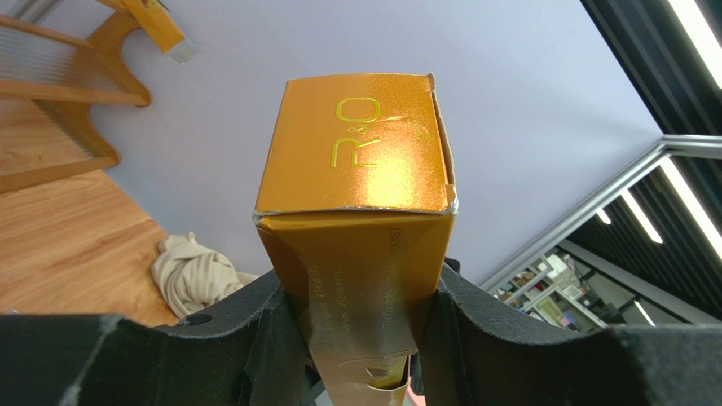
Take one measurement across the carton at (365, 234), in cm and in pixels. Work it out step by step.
Physical span ≈ 4.7 cm
Opposite edges: (255, 207), (444, 254)
Apparent span = √((444 - 255)² + (254 - 207)²) = 195 px
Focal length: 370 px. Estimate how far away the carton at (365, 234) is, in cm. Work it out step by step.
Distance = focal length × physical span / apparent span = 370 × 4.7 / 195 = 8.9 cm
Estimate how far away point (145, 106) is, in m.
0.733
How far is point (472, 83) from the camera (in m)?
0.748
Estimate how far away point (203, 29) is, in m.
0.704
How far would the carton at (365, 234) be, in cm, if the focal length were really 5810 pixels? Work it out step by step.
Distance = focal length × physical span / apparent span = 5810 × 4.7 / 195 = 140.0 cm
